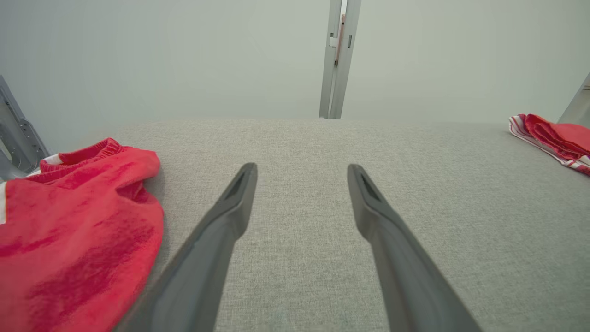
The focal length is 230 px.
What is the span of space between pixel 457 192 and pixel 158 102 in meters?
0.809

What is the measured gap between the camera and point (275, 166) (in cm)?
30.2

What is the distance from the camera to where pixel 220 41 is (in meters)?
0.635

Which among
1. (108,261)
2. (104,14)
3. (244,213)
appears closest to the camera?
(244,213)

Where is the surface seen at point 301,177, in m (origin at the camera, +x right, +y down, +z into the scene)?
(0.008, 0.024, 0.284)

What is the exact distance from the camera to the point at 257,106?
0.749m

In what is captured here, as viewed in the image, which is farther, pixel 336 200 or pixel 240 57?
pixel 240 57

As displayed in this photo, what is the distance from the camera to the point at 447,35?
0.662 meters

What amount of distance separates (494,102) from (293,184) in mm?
935

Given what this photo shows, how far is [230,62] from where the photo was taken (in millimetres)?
668

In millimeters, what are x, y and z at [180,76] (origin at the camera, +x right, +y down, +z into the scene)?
(-349, -248, 679)

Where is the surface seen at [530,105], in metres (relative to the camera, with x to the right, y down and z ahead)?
(0.899, -0.199, 0.819)

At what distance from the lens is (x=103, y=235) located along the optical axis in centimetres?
15.4

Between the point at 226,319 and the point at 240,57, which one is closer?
the point at 226,319

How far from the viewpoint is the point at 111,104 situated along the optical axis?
2.314 feet

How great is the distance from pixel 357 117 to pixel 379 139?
42.8 cm

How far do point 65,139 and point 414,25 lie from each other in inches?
47.51

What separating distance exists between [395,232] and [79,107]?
987 mm

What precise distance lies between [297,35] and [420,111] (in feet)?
1.654

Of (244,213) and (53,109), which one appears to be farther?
(53,109)

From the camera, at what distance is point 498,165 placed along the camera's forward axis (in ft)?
1.092

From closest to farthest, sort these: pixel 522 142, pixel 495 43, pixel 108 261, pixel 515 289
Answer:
1. pixel 108 261
2. pixel 515 289
3. pixel 522 142
4. pixel 495 43

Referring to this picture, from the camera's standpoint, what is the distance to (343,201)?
25.3cm
